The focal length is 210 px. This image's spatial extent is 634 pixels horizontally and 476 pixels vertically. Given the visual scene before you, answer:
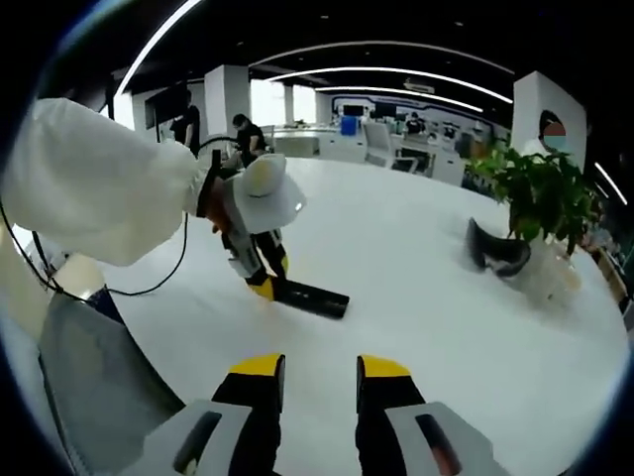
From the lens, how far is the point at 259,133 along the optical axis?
91.07 inches

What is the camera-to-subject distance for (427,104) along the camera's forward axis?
13.119ft

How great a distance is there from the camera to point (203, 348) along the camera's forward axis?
233 millimetres

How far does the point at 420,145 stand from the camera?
246.0 cm

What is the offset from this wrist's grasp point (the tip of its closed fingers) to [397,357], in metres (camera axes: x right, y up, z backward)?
(0.089, -0.075, -0.100)

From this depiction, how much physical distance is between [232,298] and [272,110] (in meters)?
5.973

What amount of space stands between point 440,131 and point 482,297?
236.21 inches

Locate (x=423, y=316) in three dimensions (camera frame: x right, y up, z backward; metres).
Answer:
(0.157, -0.094, -0.275)

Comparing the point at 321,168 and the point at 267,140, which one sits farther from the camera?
the point at 267,140

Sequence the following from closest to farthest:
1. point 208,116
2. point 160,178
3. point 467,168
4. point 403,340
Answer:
1. point 160,178
2. point 403,340
3. point 467,168
4. point 208,116

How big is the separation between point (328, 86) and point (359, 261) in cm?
672.3

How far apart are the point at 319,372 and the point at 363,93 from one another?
6.606m

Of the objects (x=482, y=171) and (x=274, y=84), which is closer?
(x=482, y=171)

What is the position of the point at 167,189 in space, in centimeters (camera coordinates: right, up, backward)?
(-14.8, 6.3, -16.0)

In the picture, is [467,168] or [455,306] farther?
[467,168]

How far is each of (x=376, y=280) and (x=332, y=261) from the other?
0.293 ft

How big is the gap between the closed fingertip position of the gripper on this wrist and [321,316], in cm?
16.1

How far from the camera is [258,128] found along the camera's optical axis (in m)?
2.310

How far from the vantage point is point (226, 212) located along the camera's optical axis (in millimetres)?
209

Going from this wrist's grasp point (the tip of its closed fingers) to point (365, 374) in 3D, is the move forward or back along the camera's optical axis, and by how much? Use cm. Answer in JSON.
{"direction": "back", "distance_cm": 5.0}

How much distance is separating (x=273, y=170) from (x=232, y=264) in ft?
0.431

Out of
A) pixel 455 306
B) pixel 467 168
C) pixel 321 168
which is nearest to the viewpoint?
pixel 455 306

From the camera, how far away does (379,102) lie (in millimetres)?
4496

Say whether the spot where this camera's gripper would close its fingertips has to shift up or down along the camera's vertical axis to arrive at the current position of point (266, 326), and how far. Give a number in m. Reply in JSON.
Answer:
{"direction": "down", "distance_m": 0.044}

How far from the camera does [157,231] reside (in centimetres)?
16.6

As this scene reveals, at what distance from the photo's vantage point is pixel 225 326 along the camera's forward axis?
0.871 ft

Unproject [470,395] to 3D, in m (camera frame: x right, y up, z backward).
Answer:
(0.190, -0.177, -0.164)
